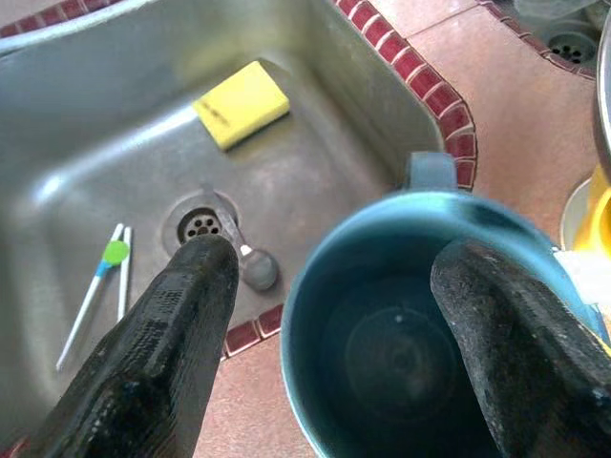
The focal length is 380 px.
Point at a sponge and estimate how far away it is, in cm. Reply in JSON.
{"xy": [246, 100], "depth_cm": 42.8}
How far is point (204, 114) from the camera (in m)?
0.432
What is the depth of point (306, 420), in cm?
9.3
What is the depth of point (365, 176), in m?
0.402
